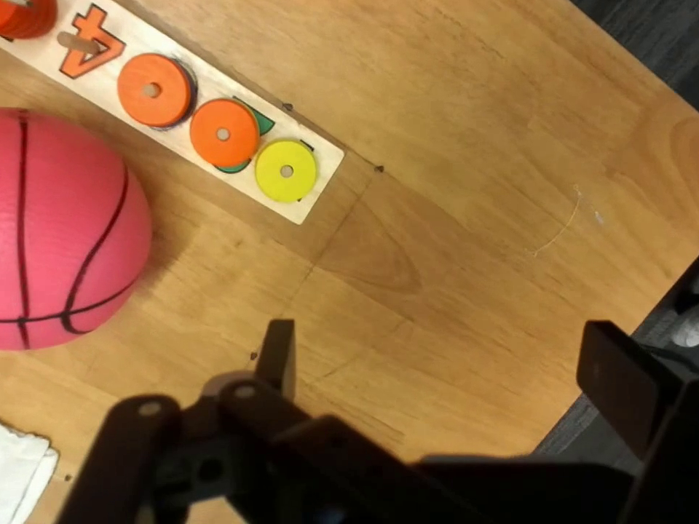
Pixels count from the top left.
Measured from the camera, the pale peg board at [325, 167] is 32.3cm away.
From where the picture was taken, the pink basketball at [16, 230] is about 22.1cm away.
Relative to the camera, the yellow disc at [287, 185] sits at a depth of 31.4cm.
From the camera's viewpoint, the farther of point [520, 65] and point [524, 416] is point [524, 416].
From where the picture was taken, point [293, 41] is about 31.1cm away.
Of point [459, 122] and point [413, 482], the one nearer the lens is point [413, 482].
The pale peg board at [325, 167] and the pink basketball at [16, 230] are 16.8cm apart.
